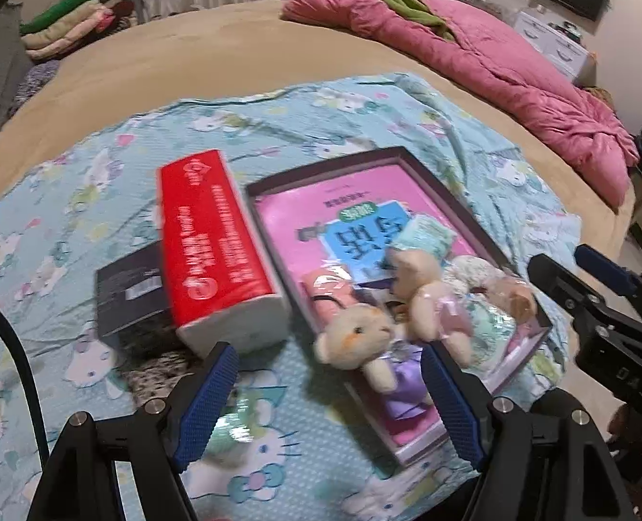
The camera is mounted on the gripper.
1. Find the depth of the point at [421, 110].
496mm.
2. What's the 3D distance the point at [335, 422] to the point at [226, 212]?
192mm.
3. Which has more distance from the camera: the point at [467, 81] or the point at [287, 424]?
The point at [467, 81].
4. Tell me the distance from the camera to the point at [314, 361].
245mm.
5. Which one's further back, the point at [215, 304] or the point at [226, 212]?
The point at [226, 212].
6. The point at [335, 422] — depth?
219mm.
